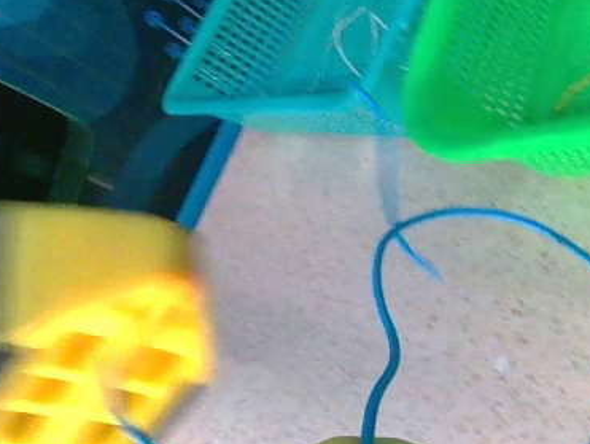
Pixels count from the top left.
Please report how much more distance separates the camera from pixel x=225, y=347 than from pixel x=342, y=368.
131 mm.
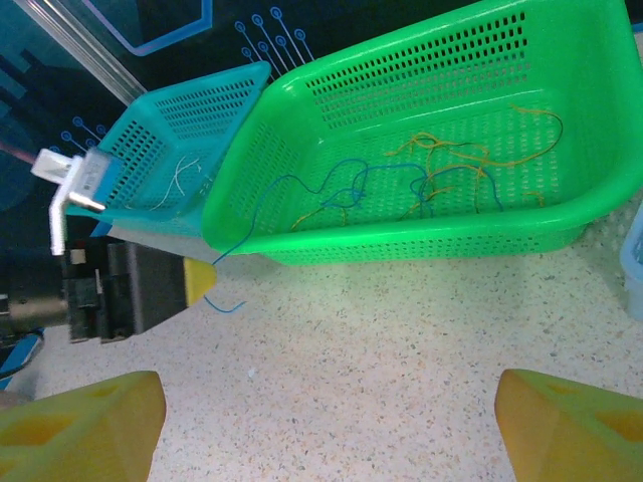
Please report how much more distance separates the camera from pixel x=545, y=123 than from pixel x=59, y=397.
301 mm.
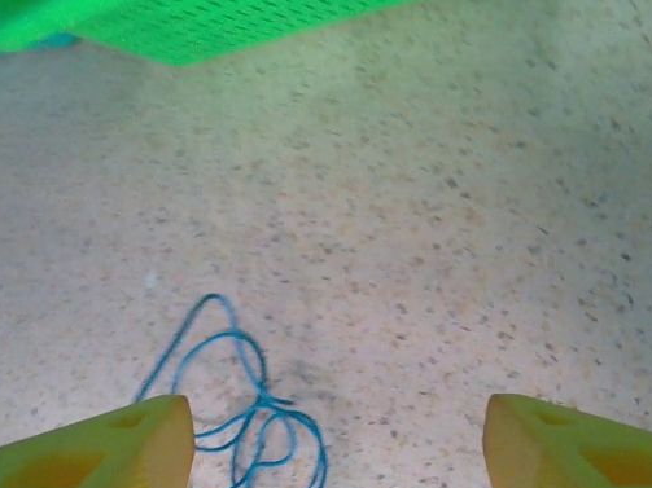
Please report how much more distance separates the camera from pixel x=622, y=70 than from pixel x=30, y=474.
99 mm.
